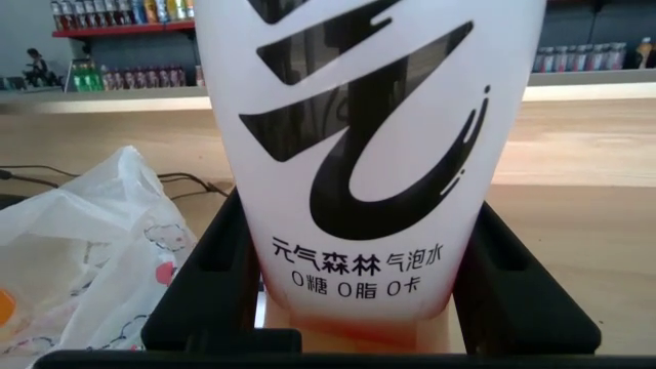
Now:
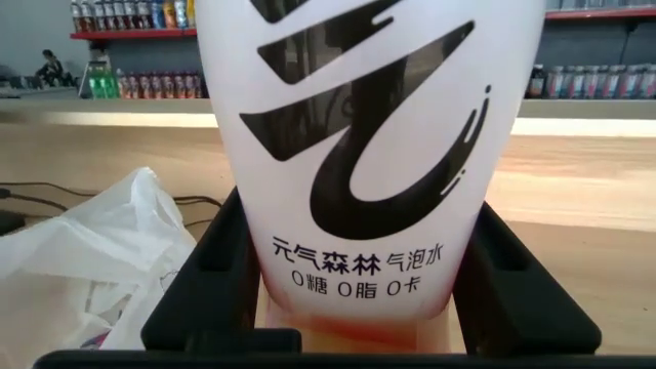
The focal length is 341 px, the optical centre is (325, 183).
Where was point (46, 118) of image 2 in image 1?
[38, 108]
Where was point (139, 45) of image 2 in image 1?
[122, 41]
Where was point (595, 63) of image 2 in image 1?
[564, 43]
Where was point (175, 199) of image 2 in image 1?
[159, 176]
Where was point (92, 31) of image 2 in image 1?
[74, 28]
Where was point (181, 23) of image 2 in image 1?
[163, 17]
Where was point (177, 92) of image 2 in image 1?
[163, 86]
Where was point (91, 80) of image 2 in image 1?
[76, 78]
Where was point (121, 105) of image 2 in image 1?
[108, 95]
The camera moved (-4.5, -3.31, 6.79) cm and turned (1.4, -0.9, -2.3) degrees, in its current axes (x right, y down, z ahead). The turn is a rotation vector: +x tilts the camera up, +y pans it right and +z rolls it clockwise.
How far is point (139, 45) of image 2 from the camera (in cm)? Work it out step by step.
Match in image 1: (122, 41)
Lens distortion: small
Corrected for the turn = (122, 41) rotated by (-1.4, 0.9, 2.3) degrees = (137, 44)
Shift in x = 137 − 139 = -2 px, too small to triangulate
Depth ≈ 213.3 cm
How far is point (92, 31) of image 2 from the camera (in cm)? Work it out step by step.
Match in image 1: (74, 28)
Lens distortion: small
Corrected for the turn = (74, 28) rotated by (-1.4, 0.9, 2.3) degrees = (91, 30)
Shift in x = 91 − 92 = -1 px, too small to triangulate
Depth ≈ 186.1 cm
